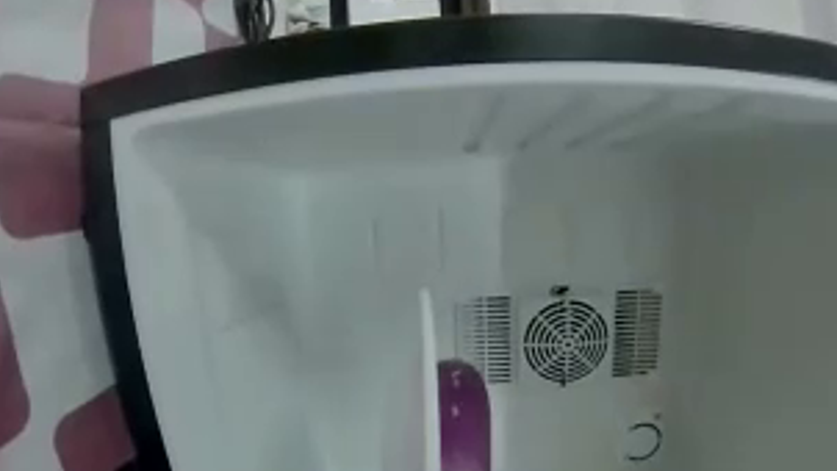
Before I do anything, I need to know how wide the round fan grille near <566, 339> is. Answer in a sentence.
To fit around the round fan grille near <566, 339>, the fingers should spread 8.5cm.
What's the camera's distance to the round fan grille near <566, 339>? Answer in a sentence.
From where the picture was taken, the round fan grille near <566, 339> is about 39.1cm away.
